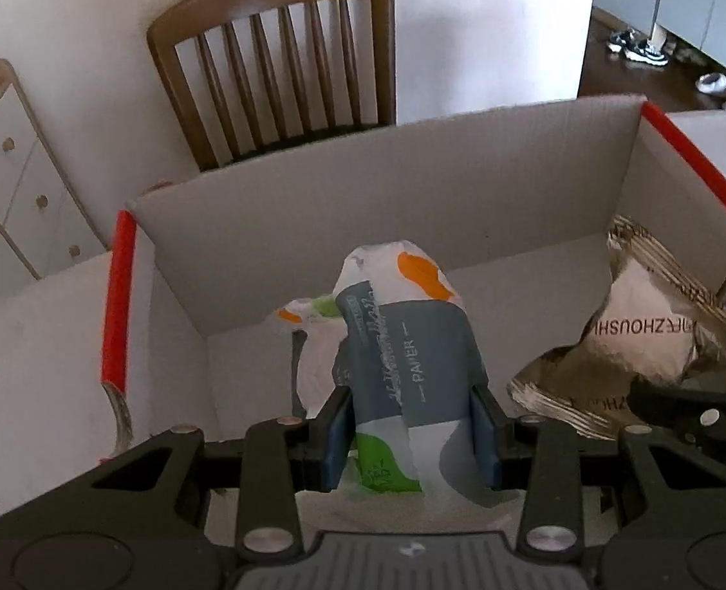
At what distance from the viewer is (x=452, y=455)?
125 millimetres

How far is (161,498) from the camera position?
6.9 centimetres

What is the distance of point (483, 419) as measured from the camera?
0.116 metres

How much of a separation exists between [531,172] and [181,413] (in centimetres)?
21.2

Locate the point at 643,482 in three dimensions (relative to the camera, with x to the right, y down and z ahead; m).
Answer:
(0.046, 0.032, 0.066)

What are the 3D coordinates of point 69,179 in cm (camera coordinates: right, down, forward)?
(-64.7, -24.4, 88.9)

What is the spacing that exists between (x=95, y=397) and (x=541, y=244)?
299 mm

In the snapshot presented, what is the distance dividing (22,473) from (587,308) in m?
0.370

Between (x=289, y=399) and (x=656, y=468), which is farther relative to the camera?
(x=289, y=399)

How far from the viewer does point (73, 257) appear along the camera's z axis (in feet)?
2.729

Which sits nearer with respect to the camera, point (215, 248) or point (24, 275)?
point (215, 248)

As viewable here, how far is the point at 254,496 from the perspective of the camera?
74 millimetres

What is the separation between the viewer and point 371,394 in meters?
0.132

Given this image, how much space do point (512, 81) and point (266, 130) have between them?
0.618 meters

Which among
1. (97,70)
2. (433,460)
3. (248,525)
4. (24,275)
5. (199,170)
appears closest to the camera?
(248,525)

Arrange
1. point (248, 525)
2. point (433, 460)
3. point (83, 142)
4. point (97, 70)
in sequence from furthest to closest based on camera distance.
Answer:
point (83, 142) → point (97, 70) → point (433, 460) → point (248, 525)

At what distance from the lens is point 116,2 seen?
0.663m

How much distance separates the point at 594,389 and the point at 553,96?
1.195 meters

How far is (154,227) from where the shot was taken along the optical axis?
212 mm

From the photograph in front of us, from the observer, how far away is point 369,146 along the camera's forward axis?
0.210m

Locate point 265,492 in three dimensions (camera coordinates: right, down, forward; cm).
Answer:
(-1.7, 3.3, 7.5)

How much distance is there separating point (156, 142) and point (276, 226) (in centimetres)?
83.5

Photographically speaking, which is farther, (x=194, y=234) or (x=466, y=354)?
(x=194, y=234)
